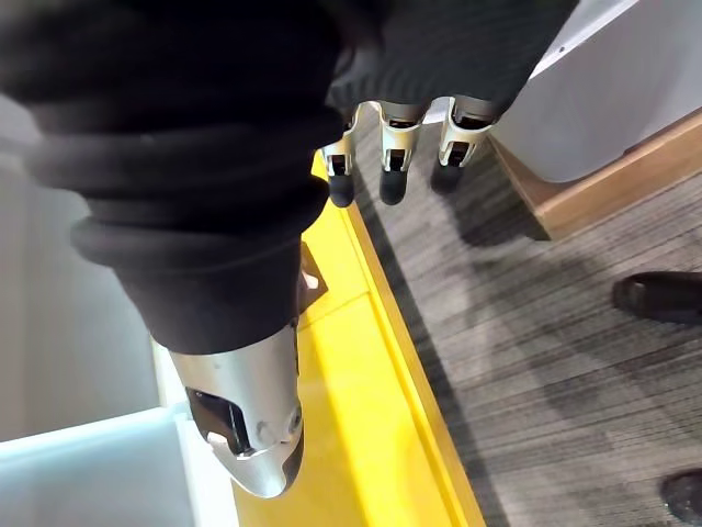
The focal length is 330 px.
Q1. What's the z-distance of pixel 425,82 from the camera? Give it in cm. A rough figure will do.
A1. 8cm

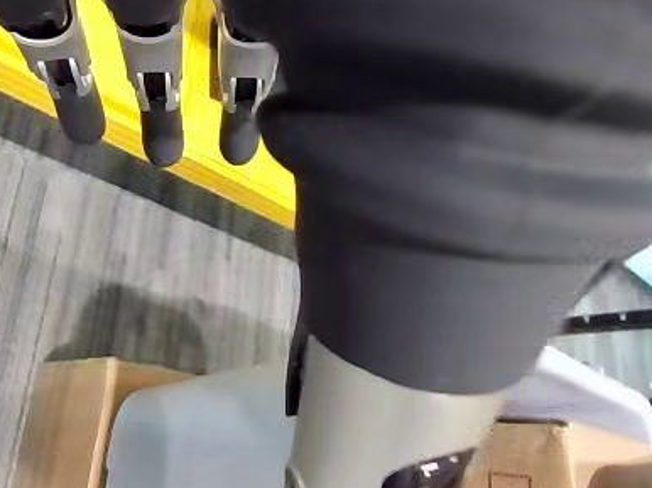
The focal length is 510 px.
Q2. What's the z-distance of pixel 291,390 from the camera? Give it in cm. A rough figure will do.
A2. 11cm

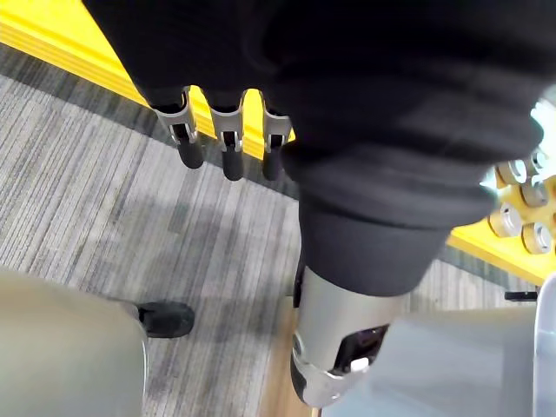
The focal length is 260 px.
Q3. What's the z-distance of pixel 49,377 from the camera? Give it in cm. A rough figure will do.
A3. 11cm

